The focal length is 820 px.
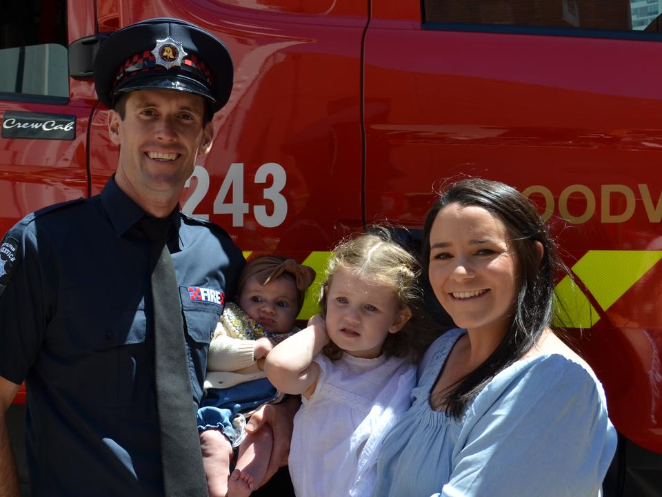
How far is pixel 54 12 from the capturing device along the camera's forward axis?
2.85m

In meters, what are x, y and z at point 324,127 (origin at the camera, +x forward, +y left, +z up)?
(2.12, 0.02, 0.31)

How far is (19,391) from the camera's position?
2250 mm

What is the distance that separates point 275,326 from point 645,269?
2.98 feet

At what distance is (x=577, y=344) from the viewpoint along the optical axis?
6.73 feet

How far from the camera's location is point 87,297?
5.57ft

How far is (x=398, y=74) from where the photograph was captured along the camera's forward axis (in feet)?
6.88

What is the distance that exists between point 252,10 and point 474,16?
599mm

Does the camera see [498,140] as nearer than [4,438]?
No

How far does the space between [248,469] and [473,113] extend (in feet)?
3.33

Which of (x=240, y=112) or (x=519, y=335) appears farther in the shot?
(x=240, y=112)

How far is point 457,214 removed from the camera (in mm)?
1659

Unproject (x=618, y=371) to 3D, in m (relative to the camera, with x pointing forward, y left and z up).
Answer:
(2.03, -0.70, -0.30)

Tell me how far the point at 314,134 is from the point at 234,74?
0.27 m

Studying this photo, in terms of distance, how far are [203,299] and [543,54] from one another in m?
1.04

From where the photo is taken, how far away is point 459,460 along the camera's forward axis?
60.3 inches

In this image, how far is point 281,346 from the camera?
6.11 ft

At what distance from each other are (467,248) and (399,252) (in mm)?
294

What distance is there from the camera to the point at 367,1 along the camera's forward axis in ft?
7.18

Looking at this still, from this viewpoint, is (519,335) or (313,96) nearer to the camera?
(519,335)

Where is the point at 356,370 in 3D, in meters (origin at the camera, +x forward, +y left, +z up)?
(1.92, -0.06, -0.28)
